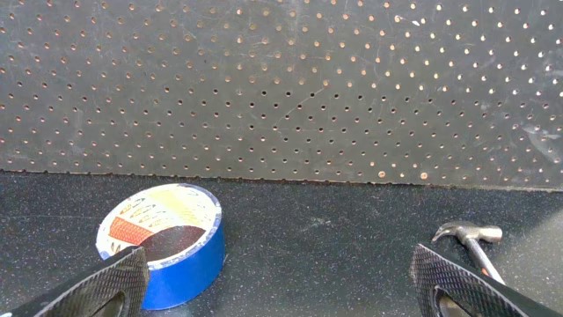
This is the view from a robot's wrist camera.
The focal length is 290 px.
(1) Is the hammer to the gripper's left or to its right? Return JSON.
Solution: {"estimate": "right"}
(2) Is the tape roll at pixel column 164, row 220 to the gripper's left or to its right? Return JSON.
Solution: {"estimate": "left"}
(3) Is the pegboard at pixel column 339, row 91 to the gripper's left or to its right? Return JSON.
Solution: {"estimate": "right"}
